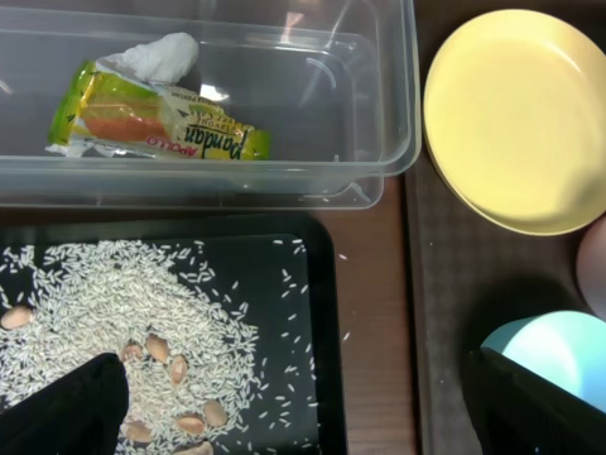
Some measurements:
| measured depth of the spot at (86, 254) (cm) | 27 |
| measured depth of the spot at (277, 210) (cm) | 30 |
| measured depth of the spot at (490, 279) (cm) | 33 |
| measured depth of the spot at (198, 348) (cm) | 28 |
| measured depth of the spot at (246, 435) (cm) | 28 |
| measured depth of the spot at (356, 82) (cm) | 32 |
| the spot at (215, 68) camera range (cm) | 31 |
